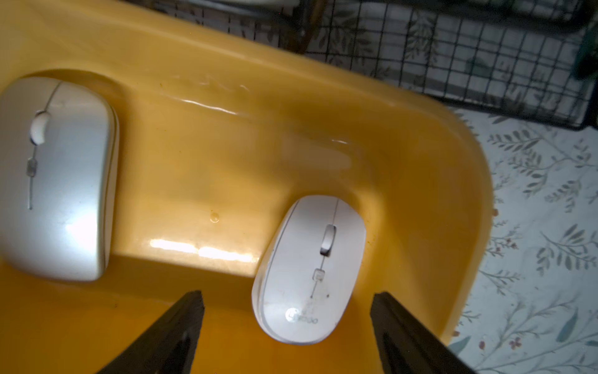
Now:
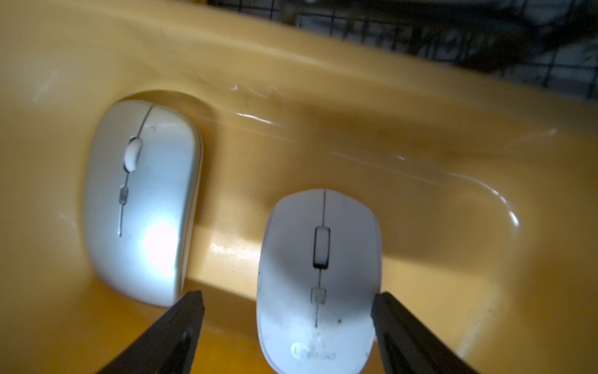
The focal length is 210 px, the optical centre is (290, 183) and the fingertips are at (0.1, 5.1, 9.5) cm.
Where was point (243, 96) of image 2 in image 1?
[158, 78]
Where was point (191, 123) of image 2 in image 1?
[105, 101]
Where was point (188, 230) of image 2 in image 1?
[108, 205]
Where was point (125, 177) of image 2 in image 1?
[33, 149]
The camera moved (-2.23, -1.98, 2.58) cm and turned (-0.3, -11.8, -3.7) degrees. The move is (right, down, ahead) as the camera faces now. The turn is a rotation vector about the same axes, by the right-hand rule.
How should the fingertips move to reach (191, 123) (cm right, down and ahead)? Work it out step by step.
In image 1: (105, 101)
Lens distortion: small, but non-square pixels can throw off triangulation
Estimated depth ≈ 10.3 cm
Right of the camera ≈ -4.9 cm
Down from the camera ≈ -2.7 cm
Offset = (right, down, depth) - fingertips = (-4.9, -2.7, 10.3) - (0.1, 5.1, 9.5) = (-5.0, -7.8, 0.8) cm
Between the fingers? no
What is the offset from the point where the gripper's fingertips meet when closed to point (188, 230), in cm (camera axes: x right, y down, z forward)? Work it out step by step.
In image 1: (108, 205)
Lens distortion: small
With the camera's turn undone = (108, 205) rotated by (0.3, 11.8, 3.7) degrees = (172, 192)
Parallax in y = 192 - 230 = -38 px
Pixels from centre = 192 - 183 = 9 px
Depth = (focal length · move down - pixels from centre · move ahead) / parallax = (210 · (-1.98) - 9 · 2.58) / (-38) = (-415.8 - 23.22) / (-38) = -439.02 / (-38) = 11.6 cm
Right of the camera ≈ -5.6 cm
Down from the camera ≈ 2.4 cm
Offset = (right, down, depth) - fingertips = (-5.6, 2.4, 11.6) - (0.1, 5.1, 9.5) = (-5.7, -2.7, 2.1) cm
Between the fingers? no
